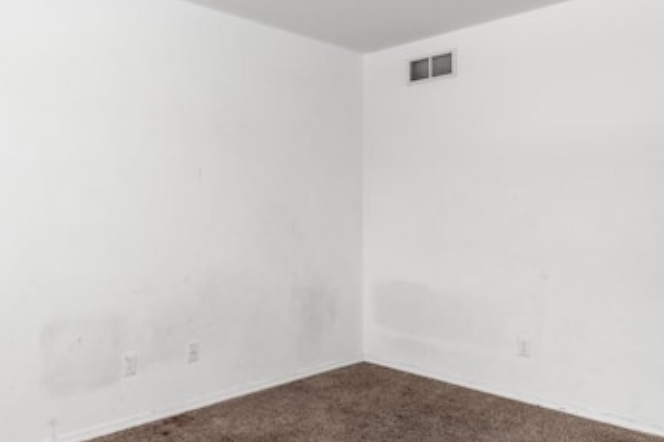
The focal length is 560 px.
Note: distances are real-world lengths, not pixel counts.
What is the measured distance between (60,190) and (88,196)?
0.16 meters

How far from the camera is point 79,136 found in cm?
289

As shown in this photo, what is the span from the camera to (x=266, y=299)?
12.8 feet

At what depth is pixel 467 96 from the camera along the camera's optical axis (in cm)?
410

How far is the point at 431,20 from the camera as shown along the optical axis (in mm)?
3882

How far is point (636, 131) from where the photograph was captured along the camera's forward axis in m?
3.45

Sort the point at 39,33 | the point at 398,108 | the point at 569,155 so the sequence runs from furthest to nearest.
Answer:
the point at 398,108 > the point at 569,155 > the point at 39,33

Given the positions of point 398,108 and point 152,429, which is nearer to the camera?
point 152,429

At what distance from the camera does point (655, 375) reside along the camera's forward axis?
339 cm

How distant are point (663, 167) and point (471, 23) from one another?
59.7 inches

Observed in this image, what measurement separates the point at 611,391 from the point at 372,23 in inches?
108

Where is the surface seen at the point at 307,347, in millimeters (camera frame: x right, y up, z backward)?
(-204, -935, -4191)

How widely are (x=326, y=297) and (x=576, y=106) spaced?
2.12 meters

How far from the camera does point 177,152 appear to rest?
3351 millimetres

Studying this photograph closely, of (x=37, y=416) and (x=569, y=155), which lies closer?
(x=37, y=416)

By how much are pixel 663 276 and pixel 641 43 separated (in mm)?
1313

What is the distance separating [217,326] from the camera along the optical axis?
11.8ft

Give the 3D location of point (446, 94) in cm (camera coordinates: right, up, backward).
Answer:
(81, 92, -421)

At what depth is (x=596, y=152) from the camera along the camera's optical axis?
11.8 feet

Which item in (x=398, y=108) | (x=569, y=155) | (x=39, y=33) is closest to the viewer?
(x=39, y=33)

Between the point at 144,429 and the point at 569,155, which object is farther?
the point at 569,155

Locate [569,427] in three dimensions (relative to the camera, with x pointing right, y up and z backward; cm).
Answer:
(132, -117, -341)

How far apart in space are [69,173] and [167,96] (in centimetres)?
78
